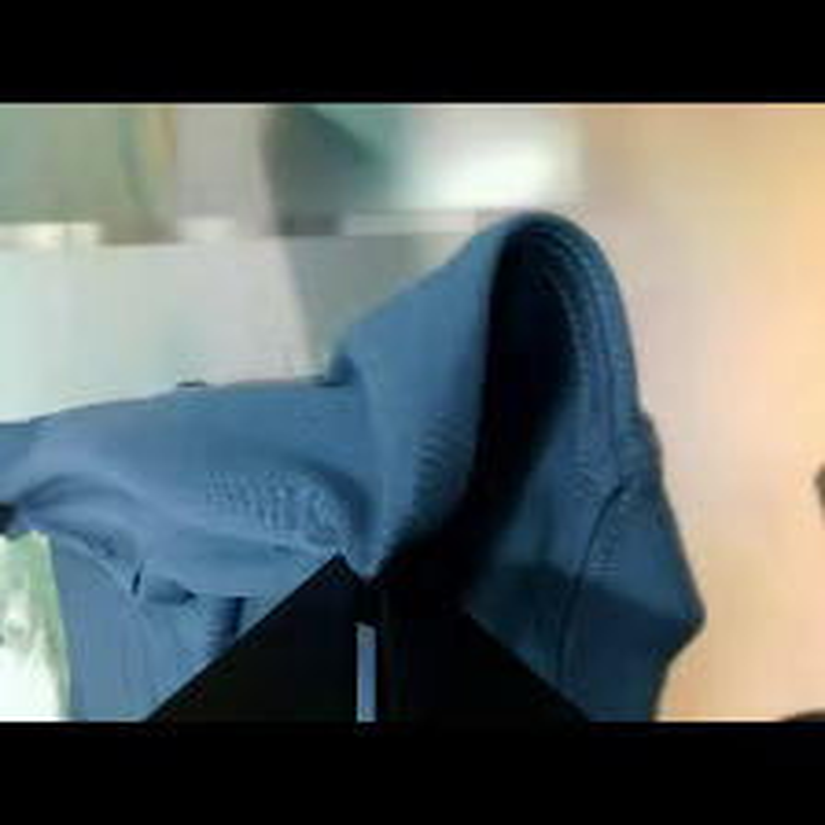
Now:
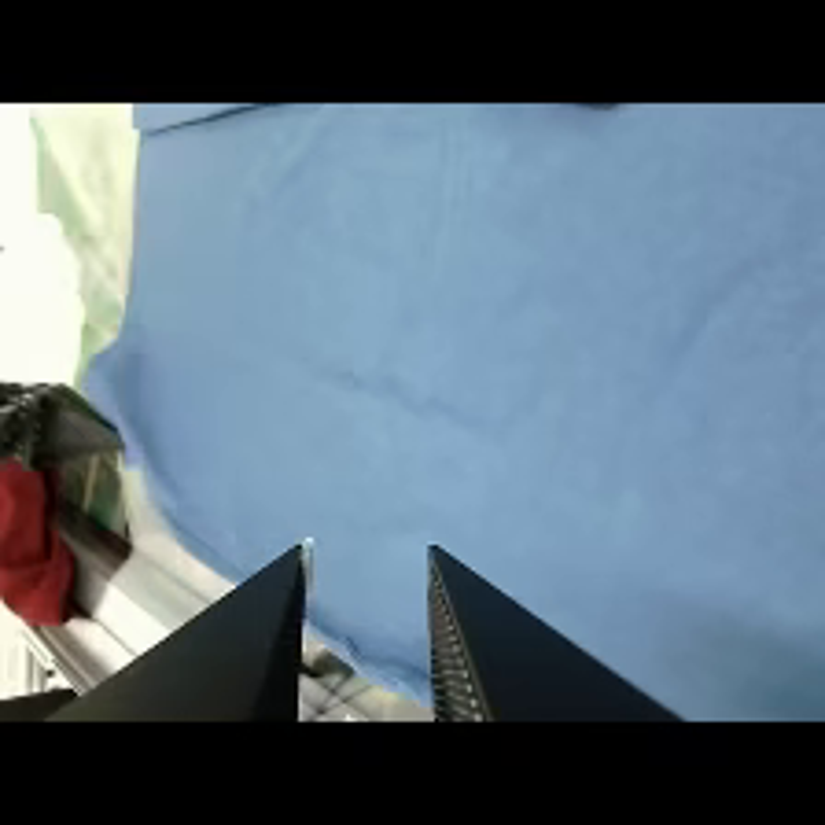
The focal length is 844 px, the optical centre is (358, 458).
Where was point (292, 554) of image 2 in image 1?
on the gripper
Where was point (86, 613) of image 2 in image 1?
out of view
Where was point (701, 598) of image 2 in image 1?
out of view
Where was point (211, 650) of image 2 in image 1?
on the gripper
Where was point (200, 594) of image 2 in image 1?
out of view
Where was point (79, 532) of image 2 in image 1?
out of view
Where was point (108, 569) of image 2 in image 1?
out of view
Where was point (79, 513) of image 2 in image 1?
out of view
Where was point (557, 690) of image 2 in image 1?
on the gripper
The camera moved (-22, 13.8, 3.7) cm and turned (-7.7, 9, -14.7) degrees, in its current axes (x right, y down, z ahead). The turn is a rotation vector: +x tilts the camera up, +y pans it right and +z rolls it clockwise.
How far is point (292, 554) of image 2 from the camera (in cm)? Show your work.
Match in image 1: it moves with the camera, so can't triangulate
Estimated depth ≈ 19.0 cm
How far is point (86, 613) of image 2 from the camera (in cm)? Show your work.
Match in image 1: out of view, so can't triangulate
Estimated depth ≈ 82.7 cm
